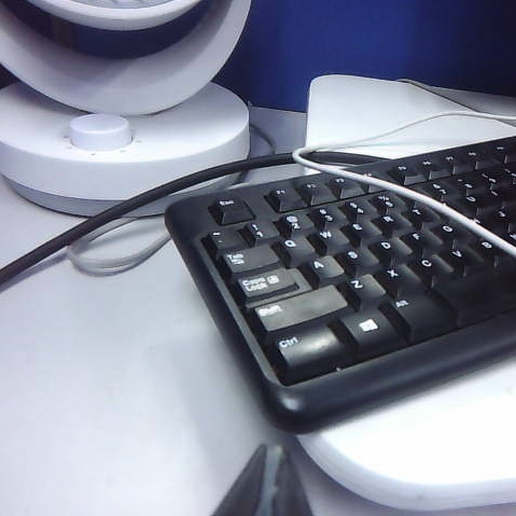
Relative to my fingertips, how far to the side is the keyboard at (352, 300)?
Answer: Approximately 22mm to the right.
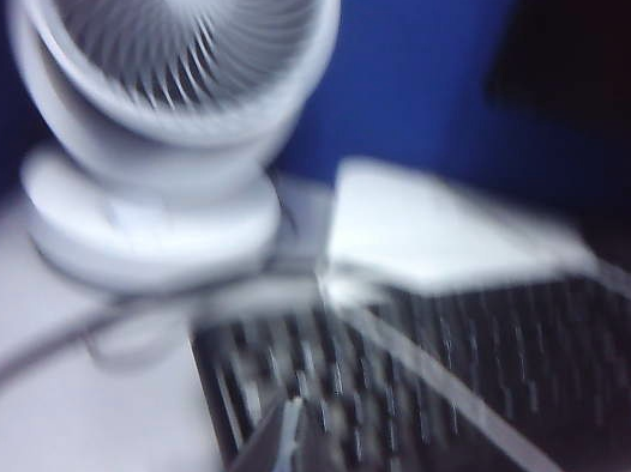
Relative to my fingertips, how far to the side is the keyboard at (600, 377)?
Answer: Approximately 166mm to the right.
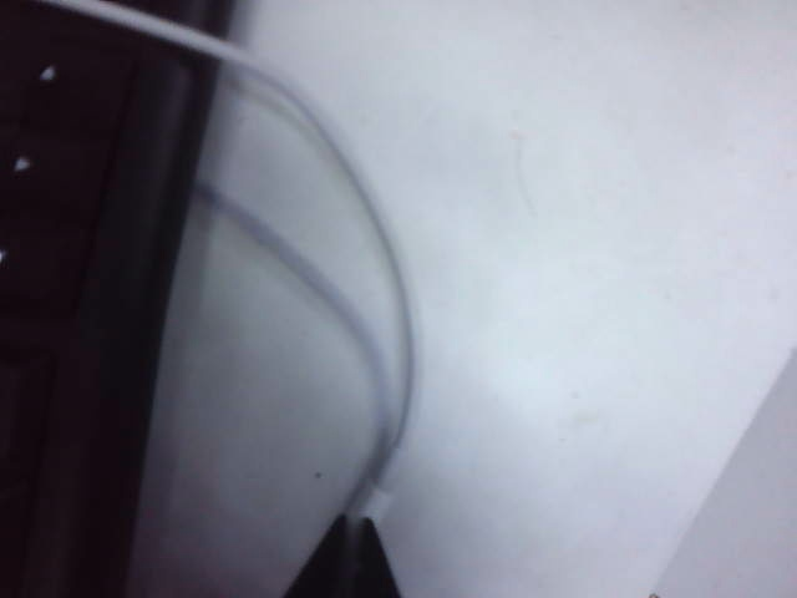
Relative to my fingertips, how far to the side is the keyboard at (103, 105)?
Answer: Approximately 60mm to the left.
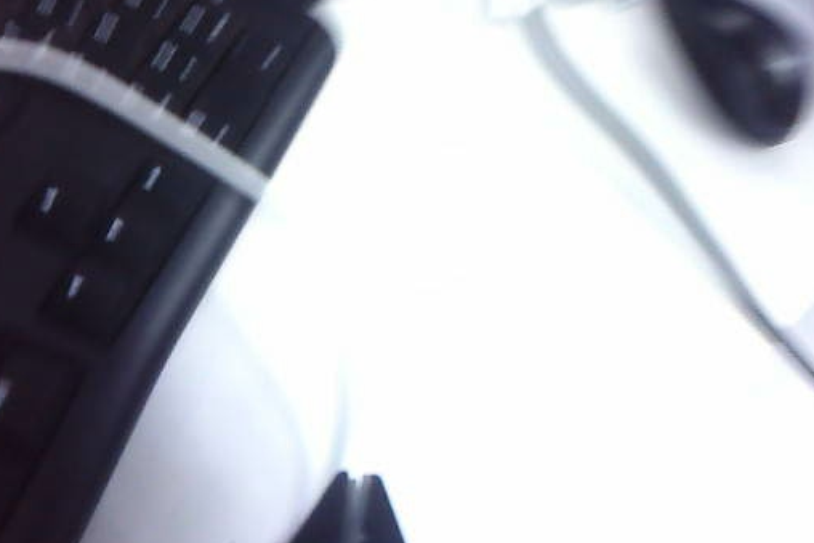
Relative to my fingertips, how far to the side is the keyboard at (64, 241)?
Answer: Approximately 91mm to the left.
